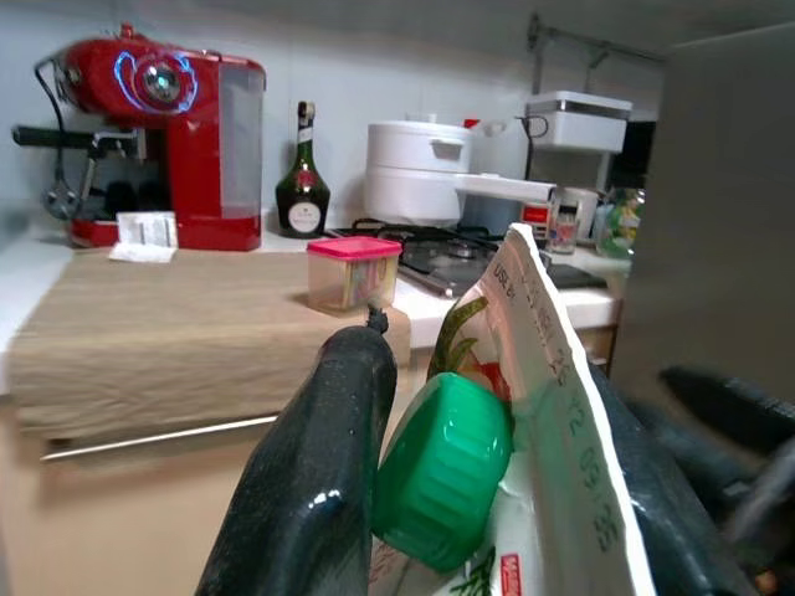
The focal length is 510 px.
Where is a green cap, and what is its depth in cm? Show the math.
Pixel: (441, 468)
Edges: (409, 557), (480, 386)
Size in pixels = √((480 − 409)² + (557 − 386)²) = 185 px
Physical size ≈ 3.1 cm
Distance = focal length × physical size ÷ size in pixels = 510 × 3.1 ÷ 185 = 8.5 cm
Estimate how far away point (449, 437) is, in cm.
8.0
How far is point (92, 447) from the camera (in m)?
0.417
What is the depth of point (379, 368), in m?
0.087
